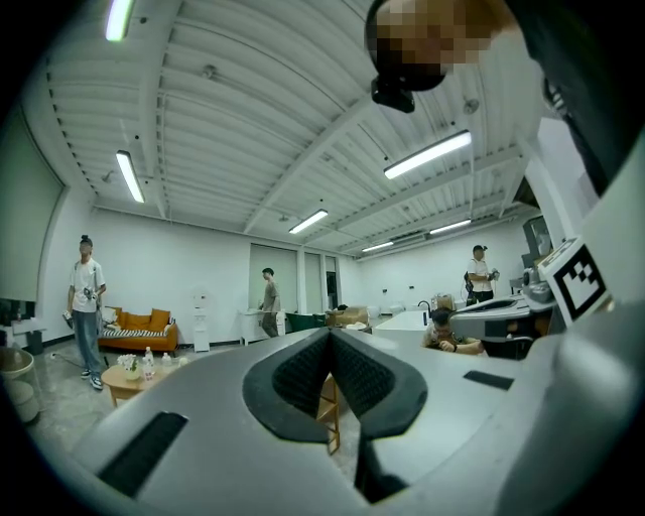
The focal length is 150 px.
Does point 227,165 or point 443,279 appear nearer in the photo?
point 227,165

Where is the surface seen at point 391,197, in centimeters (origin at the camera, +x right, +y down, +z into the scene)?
(125.7, -112.5, 269.6)

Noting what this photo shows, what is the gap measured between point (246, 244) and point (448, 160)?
14.582ft

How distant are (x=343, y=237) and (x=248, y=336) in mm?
3657

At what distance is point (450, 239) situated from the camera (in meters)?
4.193

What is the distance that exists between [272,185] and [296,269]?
2.813m

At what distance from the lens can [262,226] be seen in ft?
11.883

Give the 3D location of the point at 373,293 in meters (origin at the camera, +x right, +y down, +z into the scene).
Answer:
(1.896, 1.537, 5.861)

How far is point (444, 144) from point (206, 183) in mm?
3281

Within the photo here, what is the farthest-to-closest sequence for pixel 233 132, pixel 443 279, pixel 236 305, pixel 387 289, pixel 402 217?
pixel 387 289, pixel 443 279, pixel 402 217, pixel 236 305, pixel 233 132

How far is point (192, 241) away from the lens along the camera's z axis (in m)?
2.705

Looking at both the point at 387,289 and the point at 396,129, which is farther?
the point at 387,289

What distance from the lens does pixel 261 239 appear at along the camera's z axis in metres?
3.899

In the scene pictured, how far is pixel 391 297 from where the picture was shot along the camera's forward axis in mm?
5368

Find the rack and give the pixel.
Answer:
[328,408]

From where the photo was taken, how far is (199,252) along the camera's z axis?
276.3 cm

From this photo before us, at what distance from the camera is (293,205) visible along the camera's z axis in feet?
9.426

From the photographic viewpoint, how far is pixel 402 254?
529.9 centimetres
